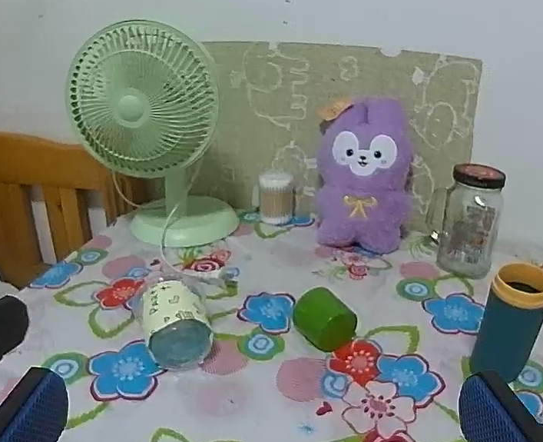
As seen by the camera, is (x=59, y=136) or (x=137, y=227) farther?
(x=59, y=136)

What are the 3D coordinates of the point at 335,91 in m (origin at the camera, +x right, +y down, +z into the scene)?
(0.097, -0.198, 0.700)

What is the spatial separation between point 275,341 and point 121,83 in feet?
1.18

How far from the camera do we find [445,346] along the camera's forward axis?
1.510ft

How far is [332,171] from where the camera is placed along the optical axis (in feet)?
2.18

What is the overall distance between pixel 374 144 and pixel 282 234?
19.6 cm

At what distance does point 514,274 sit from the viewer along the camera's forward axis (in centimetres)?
39.8

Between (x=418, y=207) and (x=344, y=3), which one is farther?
(x=418, y=207)

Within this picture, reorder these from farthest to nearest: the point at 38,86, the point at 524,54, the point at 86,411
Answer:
the point at 38,86 > the point at 524,54 > the point at 86,411

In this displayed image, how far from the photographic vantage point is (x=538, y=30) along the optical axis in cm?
57.5

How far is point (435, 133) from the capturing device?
0.68 m

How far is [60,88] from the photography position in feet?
2.69

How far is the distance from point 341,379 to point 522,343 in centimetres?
17.2

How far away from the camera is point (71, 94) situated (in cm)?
58.6

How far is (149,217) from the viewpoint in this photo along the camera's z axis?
2.367 ft

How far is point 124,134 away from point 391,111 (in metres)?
0.37

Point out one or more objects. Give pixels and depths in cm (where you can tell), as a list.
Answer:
- purple plush [362,174]: 63.7 cm
- glass jar [471,221]
- green desk fan [151,128]: 57.3 cm
- pale green cup [176,324]: 40.1 cm
- small green cup [326,317]: 44.2 cm
- flowered tablecloth [305,405]: 38.7 cm

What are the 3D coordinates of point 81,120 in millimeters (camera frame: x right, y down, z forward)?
(-258, -138, 597)
